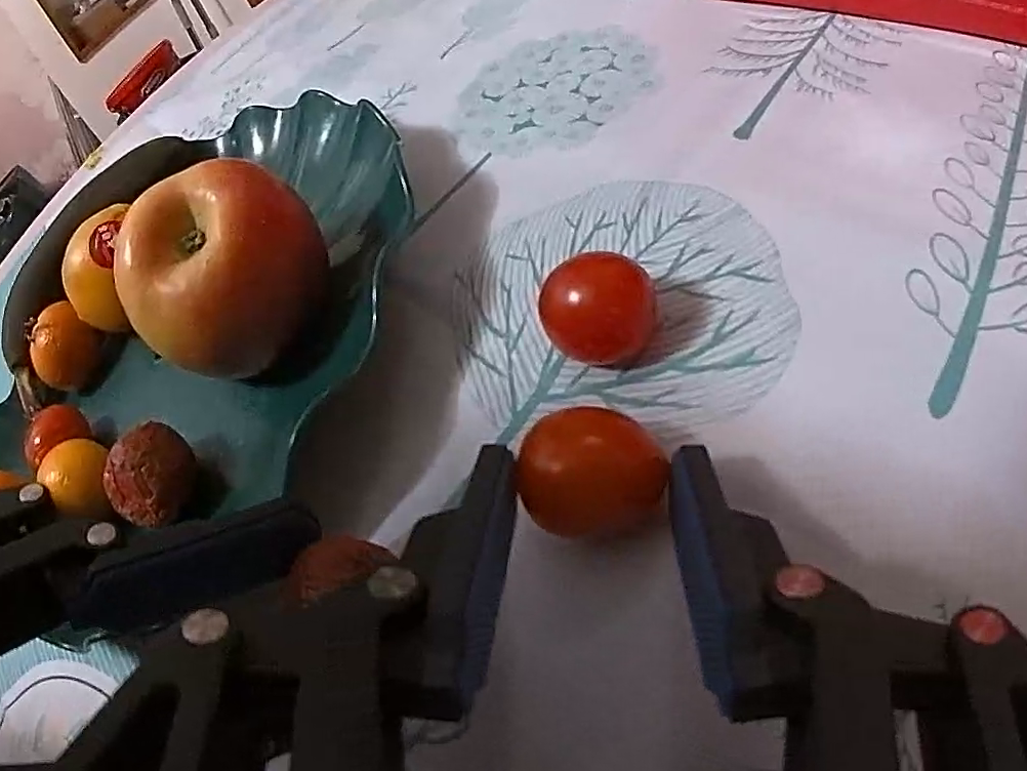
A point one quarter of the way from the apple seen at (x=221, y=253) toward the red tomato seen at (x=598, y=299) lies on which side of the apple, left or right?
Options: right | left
right
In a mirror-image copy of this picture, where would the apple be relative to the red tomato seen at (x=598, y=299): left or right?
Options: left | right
right
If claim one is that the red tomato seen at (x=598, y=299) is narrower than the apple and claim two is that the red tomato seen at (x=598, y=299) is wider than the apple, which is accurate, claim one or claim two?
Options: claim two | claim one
claim one
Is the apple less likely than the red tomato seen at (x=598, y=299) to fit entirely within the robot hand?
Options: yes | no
yes
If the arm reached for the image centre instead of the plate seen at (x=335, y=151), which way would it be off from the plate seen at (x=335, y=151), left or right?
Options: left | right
right
